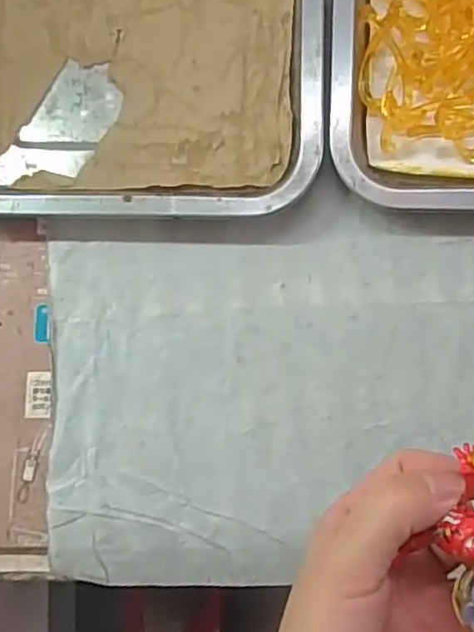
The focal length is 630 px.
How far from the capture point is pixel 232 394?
1.086 feet

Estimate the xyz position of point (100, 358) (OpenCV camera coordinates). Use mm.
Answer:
(-69, 22, 343)

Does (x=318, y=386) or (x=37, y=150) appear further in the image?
(x=37, y=150)

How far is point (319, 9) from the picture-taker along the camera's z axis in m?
0.322

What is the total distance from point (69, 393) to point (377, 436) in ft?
0.524

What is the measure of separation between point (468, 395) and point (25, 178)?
26.2 cm

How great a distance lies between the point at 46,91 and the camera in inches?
14.20

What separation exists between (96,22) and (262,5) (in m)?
0.092

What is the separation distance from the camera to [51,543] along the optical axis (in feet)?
1.111

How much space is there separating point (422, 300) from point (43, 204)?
0.651 feet

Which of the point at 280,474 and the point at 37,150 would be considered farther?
the point at 37,150

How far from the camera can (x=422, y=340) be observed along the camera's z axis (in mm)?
318

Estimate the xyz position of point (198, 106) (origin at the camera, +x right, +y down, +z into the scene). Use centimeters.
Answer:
(-1.9, -11.3, 34.4)

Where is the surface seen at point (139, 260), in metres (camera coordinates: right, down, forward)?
(-0.050, -0.030, 0.345)

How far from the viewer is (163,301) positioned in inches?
13.40

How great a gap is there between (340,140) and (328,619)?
0.218 m

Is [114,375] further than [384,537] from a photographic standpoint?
Yes

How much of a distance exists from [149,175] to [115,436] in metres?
0.138

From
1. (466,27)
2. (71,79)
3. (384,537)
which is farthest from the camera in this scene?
(71,79)

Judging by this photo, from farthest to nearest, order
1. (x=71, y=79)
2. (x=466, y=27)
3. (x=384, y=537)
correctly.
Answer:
(x=71, y=79), (x=466, y=27), (x=384, y=537)

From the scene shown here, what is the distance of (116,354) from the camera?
34.2 cm

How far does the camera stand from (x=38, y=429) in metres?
0.346

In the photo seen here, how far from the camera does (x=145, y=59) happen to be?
351 mm
